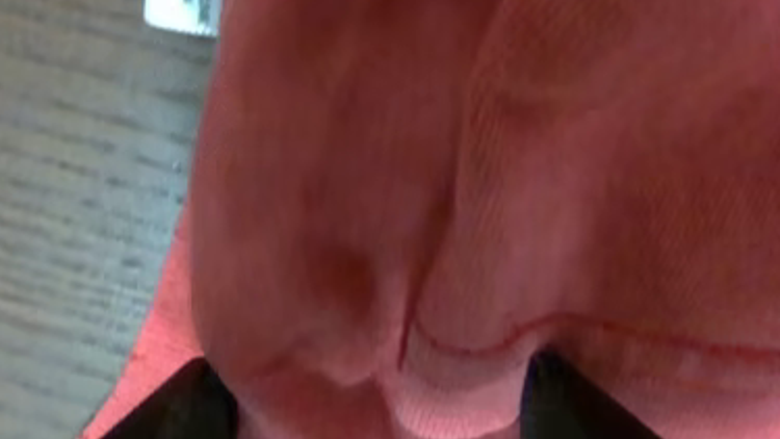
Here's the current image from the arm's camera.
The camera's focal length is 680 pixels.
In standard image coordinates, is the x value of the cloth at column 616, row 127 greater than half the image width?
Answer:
yes
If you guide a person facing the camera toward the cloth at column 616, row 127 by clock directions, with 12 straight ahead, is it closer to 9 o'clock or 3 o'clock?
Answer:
9 o'clock
